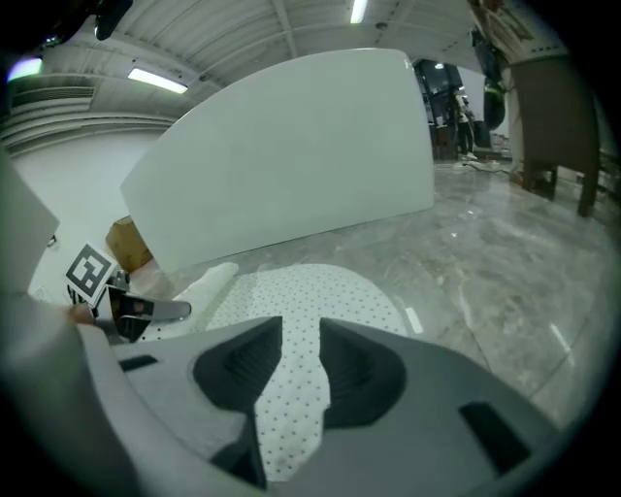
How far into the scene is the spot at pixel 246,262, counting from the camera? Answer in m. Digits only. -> 0.459
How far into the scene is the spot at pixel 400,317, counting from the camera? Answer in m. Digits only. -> 0.171
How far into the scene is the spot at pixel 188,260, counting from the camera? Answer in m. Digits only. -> 0.589
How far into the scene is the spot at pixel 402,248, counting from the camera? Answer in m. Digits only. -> 0.296
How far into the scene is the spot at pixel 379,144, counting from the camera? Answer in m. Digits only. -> 0.340
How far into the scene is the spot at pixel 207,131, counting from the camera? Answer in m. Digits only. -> 0.336
